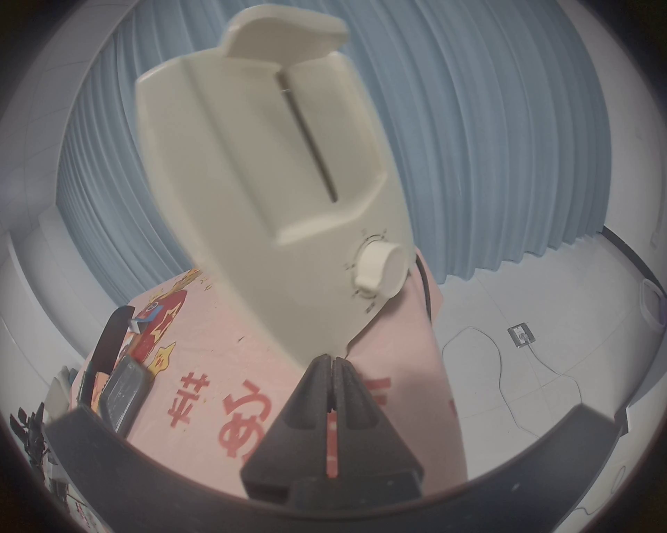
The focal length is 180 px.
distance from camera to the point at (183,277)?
From the viewpoint of this photo, the point at (183,277) is 41.2 cm away.
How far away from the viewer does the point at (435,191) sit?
The z-distance from the camera to the point at (435,191) is 72.5 cm.
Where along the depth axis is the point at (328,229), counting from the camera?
From where the picture was taken, the point at (328,229) is about 7.6 cm away.
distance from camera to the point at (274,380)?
The estimated depth of the point at (274,380) from the camera is 10.3 cm.
